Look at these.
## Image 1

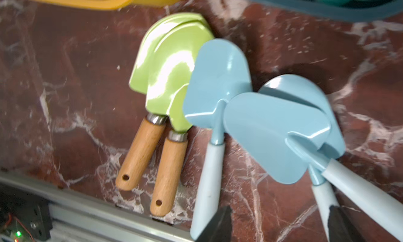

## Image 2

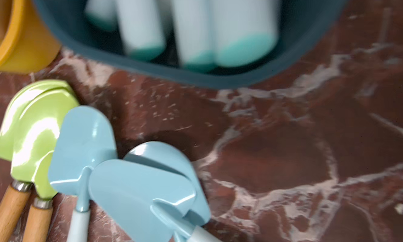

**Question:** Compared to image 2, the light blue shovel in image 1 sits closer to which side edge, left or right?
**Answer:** right

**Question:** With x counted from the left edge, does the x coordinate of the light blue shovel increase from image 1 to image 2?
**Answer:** no

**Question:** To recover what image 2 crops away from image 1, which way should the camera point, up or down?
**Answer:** down

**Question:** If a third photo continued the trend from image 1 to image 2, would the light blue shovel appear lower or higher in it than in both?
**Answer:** lower

